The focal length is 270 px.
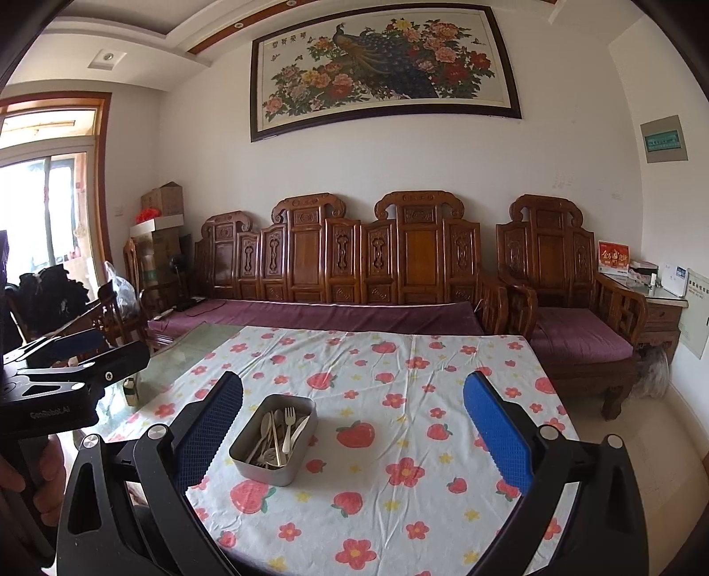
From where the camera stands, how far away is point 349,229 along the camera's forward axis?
1612 millimetres

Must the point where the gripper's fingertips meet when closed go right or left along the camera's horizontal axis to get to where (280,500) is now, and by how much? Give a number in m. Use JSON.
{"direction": "left", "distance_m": 0.126}

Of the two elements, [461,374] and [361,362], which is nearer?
[461,374]

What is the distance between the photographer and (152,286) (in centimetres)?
165.2

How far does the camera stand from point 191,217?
1.982 m

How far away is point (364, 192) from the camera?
5.172ft

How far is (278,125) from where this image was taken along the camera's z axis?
61.17 inches

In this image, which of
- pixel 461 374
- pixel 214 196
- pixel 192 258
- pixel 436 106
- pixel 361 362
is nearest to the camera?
pixel 461 374

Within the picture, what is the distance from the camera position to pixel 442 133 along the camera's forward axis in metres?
1.338

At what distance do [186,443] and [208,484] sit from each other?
0.484 meters

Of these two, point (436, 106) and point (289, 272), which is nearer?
point (436, 106)

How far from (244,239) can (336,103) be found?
1142mm

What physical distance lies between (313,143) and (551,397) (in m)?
1.796

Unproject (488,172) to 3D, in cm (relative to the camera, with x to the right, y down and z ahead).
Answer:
(79.7, -74.1, 133.3)

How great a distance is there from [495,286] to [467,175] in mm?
776

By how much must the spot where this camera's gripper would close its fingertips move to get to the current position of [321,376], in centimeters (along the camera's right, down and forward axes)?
(-9.0, 18.0, 61.0)

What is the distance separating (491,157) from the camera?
1.300m

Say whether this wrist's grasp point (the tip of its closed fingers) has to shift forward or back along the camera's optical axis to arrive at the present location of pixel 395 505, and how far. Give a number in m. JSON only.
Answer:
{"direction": "forward", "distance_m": 0.218}

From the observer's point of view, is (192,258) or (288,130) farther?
(192,258)

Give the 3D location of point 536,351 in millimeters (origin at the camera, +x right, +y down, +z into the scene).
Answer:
(727, 207, 888)

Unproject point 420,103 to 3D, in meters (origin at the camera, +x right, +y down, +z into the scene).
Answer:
(0.406, -1.174, 1.291)

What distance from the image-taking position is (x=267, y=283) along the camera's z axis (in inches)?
70.83

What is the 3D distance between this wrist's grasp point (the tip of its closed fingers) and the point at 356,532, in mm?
364

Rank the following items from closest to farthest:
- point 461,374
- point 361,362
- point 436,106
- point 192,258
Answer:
point 461,374 → point 361,362 → point 436,106 → point 192,258

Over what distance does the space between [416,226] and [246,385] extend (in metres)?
1.231

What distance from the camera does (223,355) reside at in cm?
86.9

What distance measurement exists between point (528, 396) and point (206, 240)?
2240 millimetres
